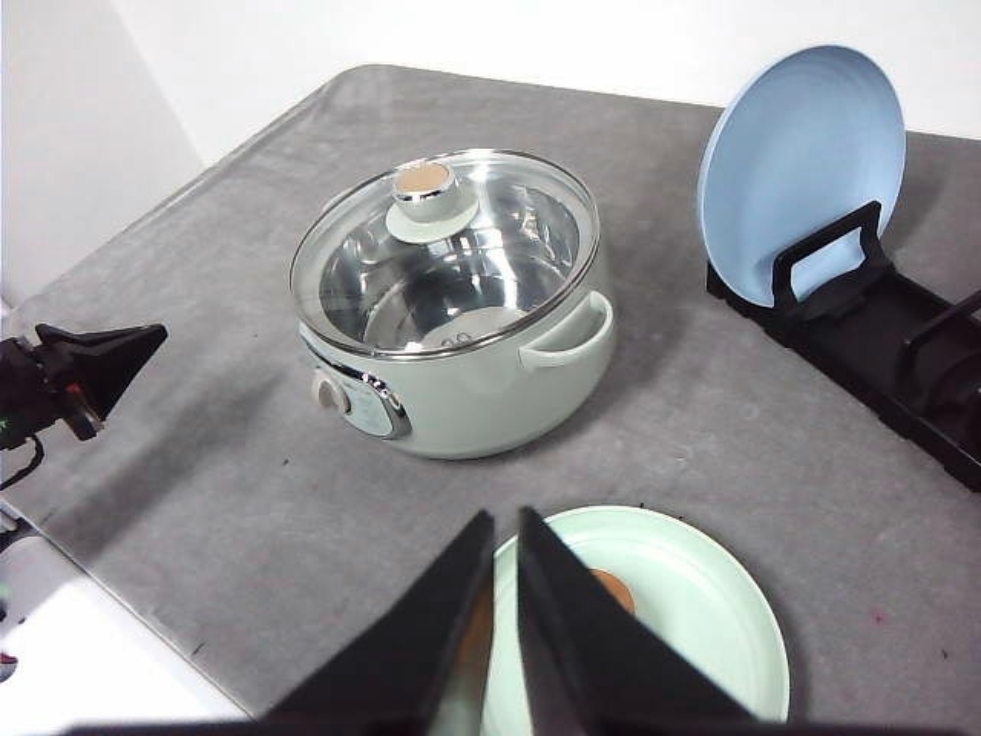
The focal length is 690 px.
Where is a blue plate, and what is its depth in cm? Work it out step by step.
Position in the image: (808, 146)
Opposite edges: (702, 232), (897, 102)
Apparent span = sqrt((897 - 702)^2 + (232 - 102)^2) = 234 px
True span: about 19.1 cm
Depth = focal length * true span / apparent span = 690 * 19.1 / 234 = 56.3 cm
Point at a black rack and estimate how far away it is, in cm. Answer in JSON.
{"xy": [874, 351], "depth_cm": 54.0}
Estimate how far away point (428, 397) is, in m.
0.473
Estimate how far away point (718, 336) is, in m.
0.592
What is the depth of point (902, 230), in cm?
63.4
